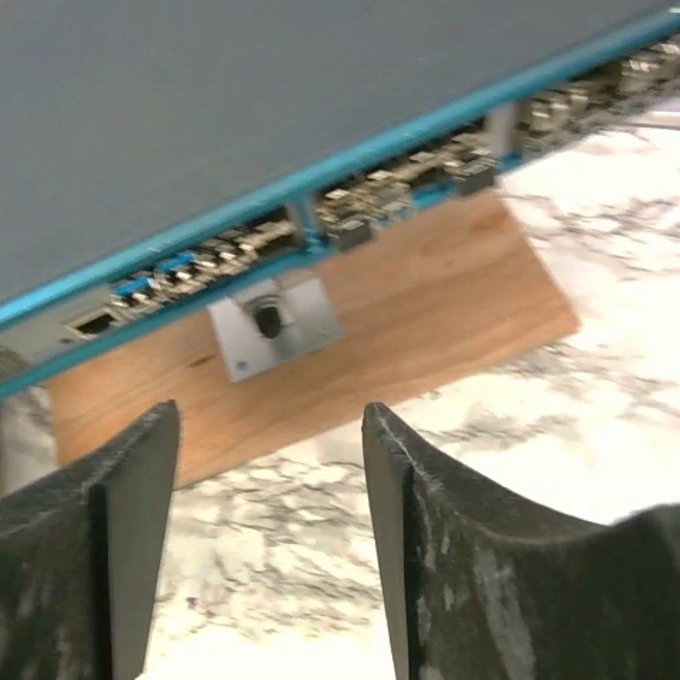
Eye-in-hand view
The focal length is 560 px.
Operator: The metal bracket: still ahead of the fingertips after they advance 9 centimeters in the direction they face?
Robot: yes
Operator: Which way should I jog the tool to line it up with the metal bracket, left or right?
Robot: right
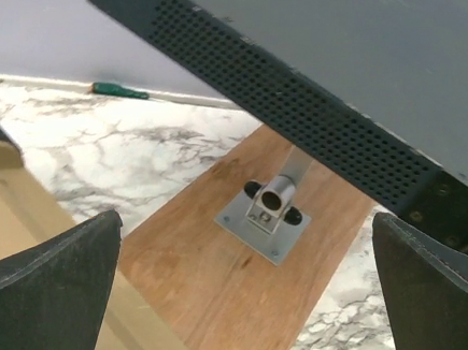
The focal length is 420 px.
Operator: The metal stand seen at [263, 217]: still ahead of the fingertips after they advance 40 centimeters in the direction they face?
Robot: no
